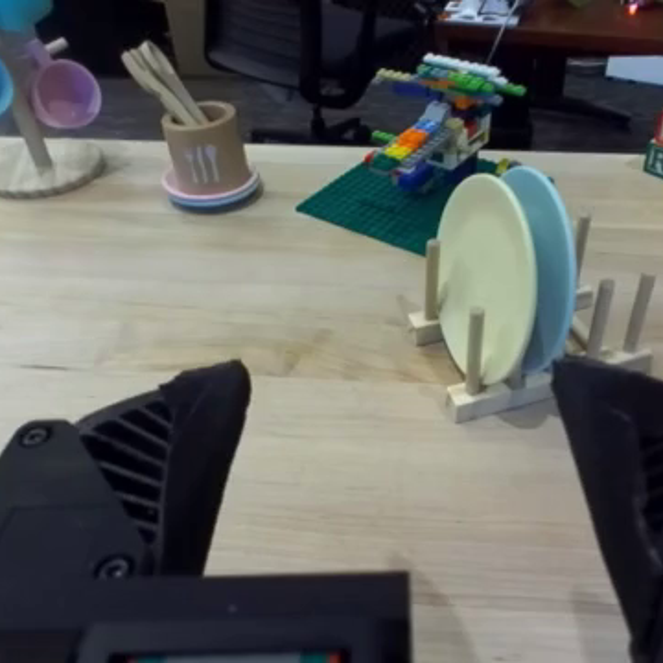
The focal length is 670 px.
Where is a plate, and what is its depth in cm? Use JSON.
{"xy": [488, 256], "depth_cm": 35.7}
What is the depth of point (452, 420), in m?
0.379
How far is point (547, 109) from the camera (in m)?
2.796
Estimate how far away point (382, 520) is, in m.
0.330
